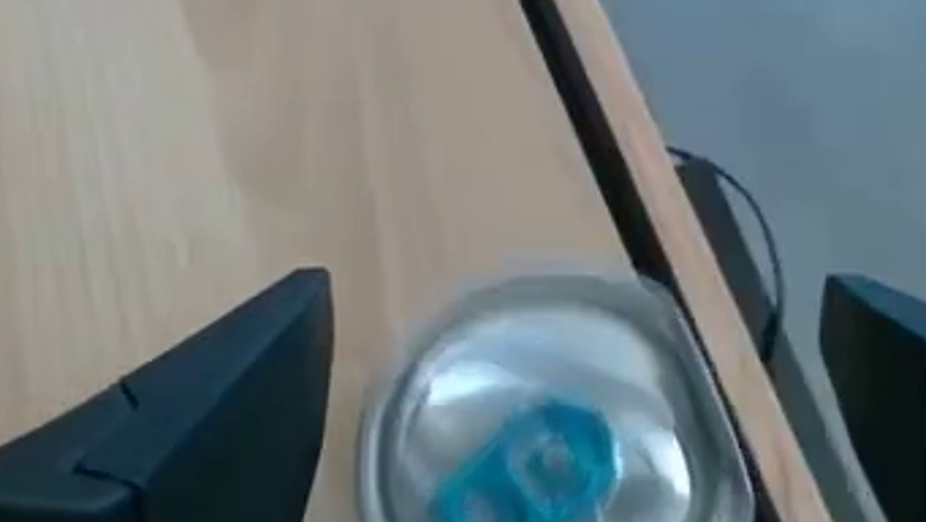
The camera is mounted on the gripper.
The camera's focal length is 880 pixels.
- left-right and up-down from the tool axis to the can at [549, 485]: 0.1 in to the left, 4.0 in down
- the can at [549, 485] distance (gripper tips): 5.3 in
